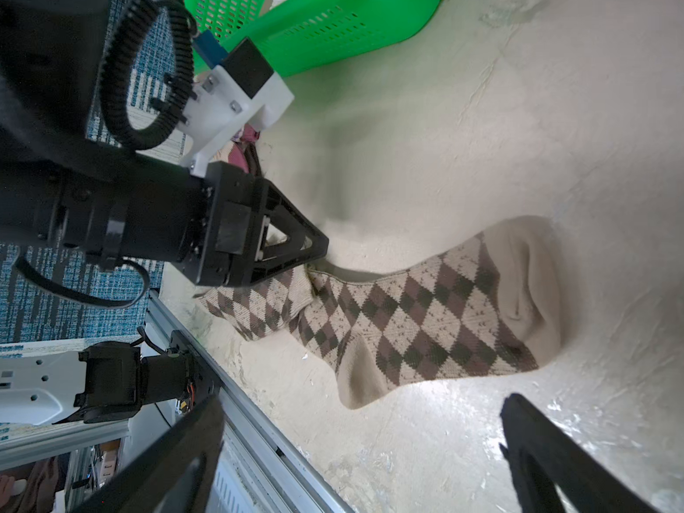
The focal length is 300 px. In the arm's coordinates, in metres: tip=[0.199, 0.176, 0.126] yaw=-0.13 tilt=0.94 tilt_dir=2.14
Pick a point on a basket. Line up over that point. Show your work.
Basket: at (330, 24)
Spot straight below the gripper: (490, 369)
Error right in the picture ~ -0.078 m
Error up in the picture ~ 0.233 m
Picture right, in the arm's axes = (cos(yaw), sin(yaw)) = (cos(-0.13), sin(-0.13)) = (0.992, -0.130)
Picture up, in the arm's axes = (-sin(yaw), cos(yaw)) = (0.130, 0.992)
Move = error right * picture right + error up * picture up = -0.078 * (0.992, -0.130) + 0.233 * (0.130, 0.992) = (-0.047, 0.241) m
Target = tip + move = (0.199, 0.176) + (-0.047, 0.241) = (0.152, 0.417) m
Length of the move = sqrt((-0.047)**2 + 0.241**2) = 0.246 m
Lined up to begin with (within 0.02 m)? 0.246 >= 0.02, so no
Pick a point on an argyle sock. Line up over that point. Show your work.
Argyle sock: at (459, 316)
Spot straight below the gripper: (490, 369)
Error right in the picture ~ -0.017 m
Error up in the picture ~ 0.029 m
Picture right, in the arm's axes = (cos(yaw), sin(yaw)) = (cos(-0.13), sin(-0.13)) = (0.992, -0.130)
Picture up, in the arm's axes = (-sin(yaw), cos(yaw)) = (0.130, 0.992)
Move = error right * picture right + error up * picture up = -0.017 * (0.992, -0.130) + 0.029 * (0.130, 0.992) = (-0.013, 0.031) m
Target = tip + move = (0.199, 0.176) + (-0.013, 0.031) = (0.186, 0.207) m
Length of the move = sqrt((-0.013)**2 + 0.031**2) = 0.034 m
Lined up to begin with (within 0.02 m)? 0.034 >= 0.02, so no
